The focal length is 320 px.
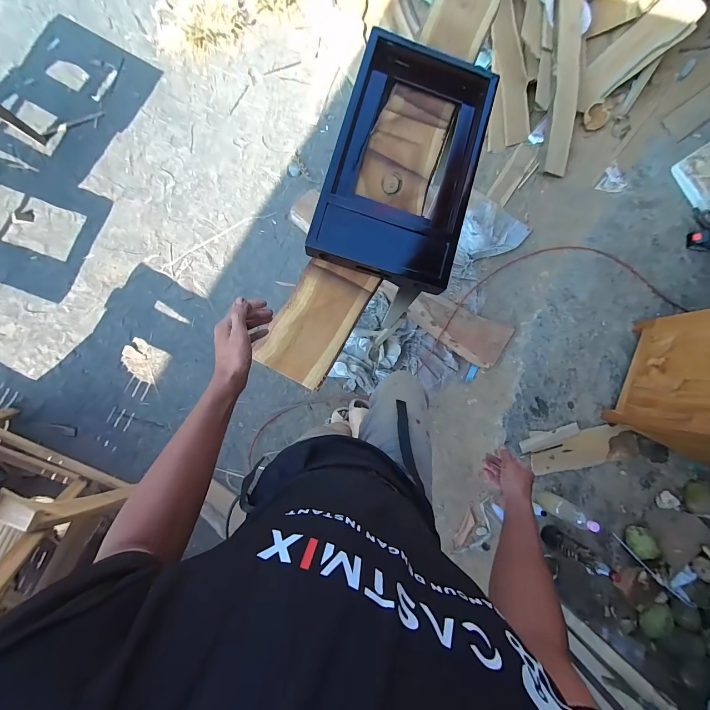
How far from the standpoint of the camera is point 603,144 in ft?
5.242

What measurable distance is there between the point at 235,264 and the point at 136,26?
1.111m

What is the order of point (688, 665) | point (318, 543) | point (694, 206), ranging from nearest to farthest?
1. point (318, 543)
2. point (688, 665)
3. point (694, 206)

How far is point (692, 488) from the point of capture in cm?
139.8

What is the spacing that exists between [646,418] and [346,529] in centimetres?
154.8

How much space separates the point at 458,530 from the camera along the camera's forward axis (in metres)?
1.353

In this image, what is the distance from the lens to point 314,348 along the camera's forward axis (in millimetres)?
679

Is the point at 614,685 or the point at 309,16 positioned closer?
the point at 614,685

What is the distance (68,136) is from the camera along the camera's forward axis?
134.7cm

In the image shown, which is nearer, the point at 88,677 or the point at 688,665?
the point at 88,677

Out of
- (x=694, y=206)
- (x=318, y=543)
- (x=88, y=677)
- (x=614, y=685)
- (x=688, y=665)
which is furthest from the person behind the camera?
(x=694, y=206)

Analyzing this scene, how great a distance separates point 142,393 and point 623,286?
7.323 feet

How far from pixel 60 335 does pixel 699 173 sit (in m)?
3.037

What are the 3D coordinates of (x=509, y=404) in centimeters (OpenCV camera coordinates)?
(69.4, 22.3, 141.6)

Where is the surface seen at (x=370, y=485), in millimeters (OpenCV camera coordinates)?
(20, 163, 396)

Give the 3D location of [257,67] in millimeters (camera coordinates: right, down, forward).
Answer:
(-450, -1326, 1457)

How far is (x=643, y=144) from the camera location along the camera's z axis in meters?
1.616

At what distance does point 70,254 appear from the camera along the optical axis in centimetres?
133.0

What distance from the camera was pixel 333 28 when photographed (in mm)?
1499

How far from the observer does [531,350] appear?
1461mm

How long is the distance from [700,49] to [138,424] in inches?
127.80

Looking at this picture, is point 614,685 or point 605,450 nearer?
point 614,685

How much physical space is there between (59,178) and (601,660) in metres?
2.551
